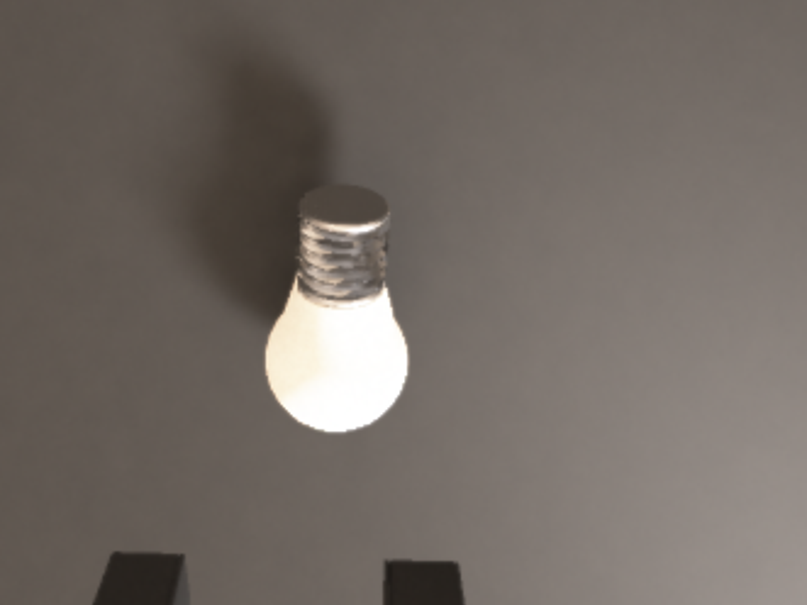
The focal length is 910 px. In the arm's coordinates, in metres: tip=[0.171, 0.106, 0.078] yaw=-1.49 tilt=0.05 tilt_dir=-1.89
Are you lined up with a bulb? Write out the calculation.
Bulb: at (337, 315)
Spot straight below the gripper: (296, 336)
Gap right in the image ≈ 0.009 m
Gap up in the image ≈ 0.006 m
Image right, in the arm's axes = (cos(yaw), sin(yaw)) = (cos(-1.49), sin(-1.49)) = (0.081, -0.997)
Image up, in the arm's axes = (-sin(yaw), cos(yaw)) = (0.997, 0.081)
Move = gap right · image right + gap up · image up = 0.009 · (0.081, -0.997) + 0.006 · (0.997, 0.081) = (0.007, -0.008) m
Goal = tip + move = (0.171, 0.106) + (0.007, -0.008) = (0.178, 0.098) m
Distance to move = √(0.007² + (-0.008)²) = 0.011 m
Lined up (within 0.02 m)? 0.011 < 0.02, so yes
